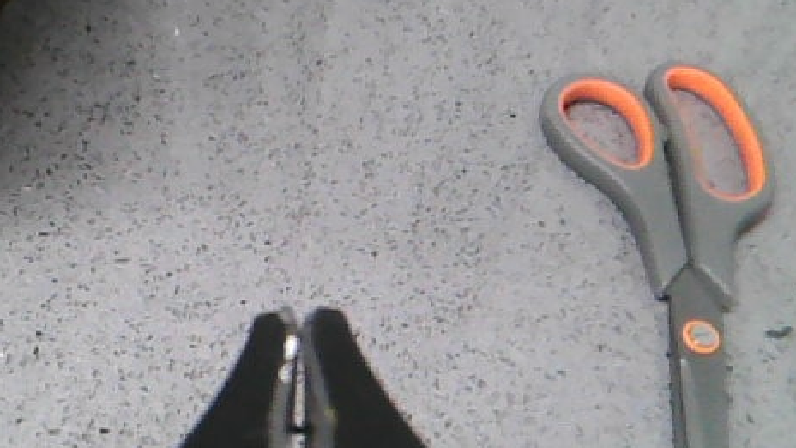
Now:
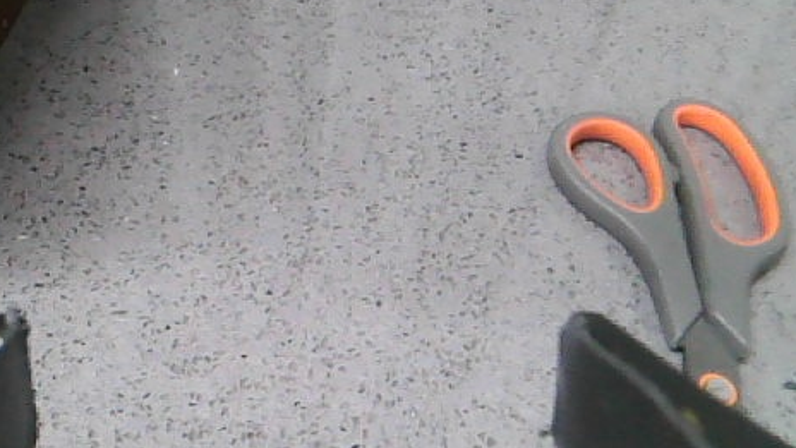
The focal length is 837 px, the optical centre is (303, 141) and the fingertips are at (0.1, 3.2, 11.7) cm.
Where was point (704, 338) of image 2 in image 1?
[690, 288]
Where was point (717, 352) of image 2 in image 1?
[703, 301]
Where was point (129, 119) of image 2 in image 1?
[131, 77]
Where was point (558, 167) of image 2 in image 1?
[550, 126]
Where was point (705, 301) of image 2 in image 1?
[692, 253]
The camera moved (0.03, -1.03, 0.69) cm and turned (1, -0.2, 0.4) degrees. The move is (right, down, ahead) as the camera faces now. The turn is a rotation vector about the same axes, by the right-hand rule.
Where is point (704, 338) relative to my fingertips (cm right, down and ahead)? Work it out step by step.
Match in image 1: (690, 288)
Lens distortion: small
With the camera's turn undone = (690, 288) rotated by (-1, 0.2, -0.4) degrees = (696, 301)
Disparity in y = 301 − 338 = -37 px
Pixels from centre = 301 − 141 = 160 px
Depth = (focal length × move down − pixels from centre × move ahead) ÷ disparity = (837 × (-1.03) − 160 × 0.69) ÷ (-37) = (-862.11 − 110.4) ÷ (-37) = -972.51 ÷ (-37) = 26.3 cm
Right of the camera = (x − centre x) × depth ÷ focal length = (704 − 303) × 26.3 ÷ 837 = 12.6 cm
Down from the camera = (y − centre y) × depth ÷ focal length = (338 − 141) × 26.3 ÷ 837 = 6.2 cm
Offset = (right, down, depth) − fingertips = (12.6, 6.2, 26.3) − (0.1, 3.2, 11.7) = (12.5, 3.0, 14.6) cm
If I closed now, would that point be between the fingertips? no
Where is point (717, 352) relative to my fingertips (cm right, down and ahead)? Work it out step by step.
Match in image 1: (703, 301)
Lens distortion: small
With the camera's turn undone = (703, 301) rotated by (-1, 0.2, -0.4) degrees = (709, 314)
Disparity in y = 314 − 352 = -38 px
Pixels from centre = 314 − 141 = 173 px
Depth = (focal length × move down − pixels from centre × move ahead) ÷ disparity = (837 × (-1.03) − 173 × 0.69) ÷ (-38) = (-862.11 − 119.37) ÷ (-38) = -981.48 ÷ (-38) = 25.8 cm
Right of the camera ≈ 12.6 cm
Down from the camera ≈ 6.4 cm
Offset = (right, down, depth) − fingertips = (12.6, 6.4, 25.8) − (0.1, 3.2, 11.7) = (12.5, 3.2, 14.1) cm
If I closed now, would that point be between the fingertips? no
